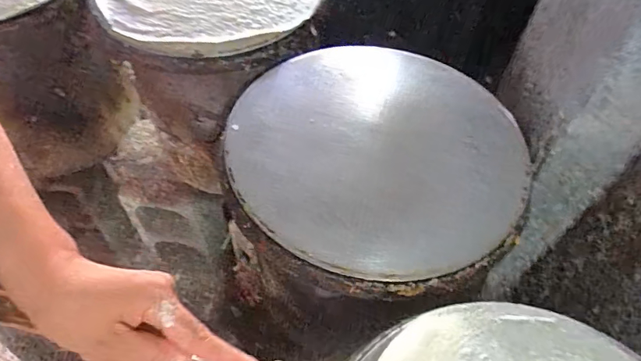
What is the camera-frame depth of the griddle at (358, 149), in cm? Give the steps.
Edge pixels: (223, 163), (531, 163)
True span parallel to the image plane: about 40.3 cm
Apparent span = 531 - 223 = 308 px
Focal length: about 460 px
Depth = focal length * true span / apparent span = 460 * 40.3 / 308 = 60.2 cm
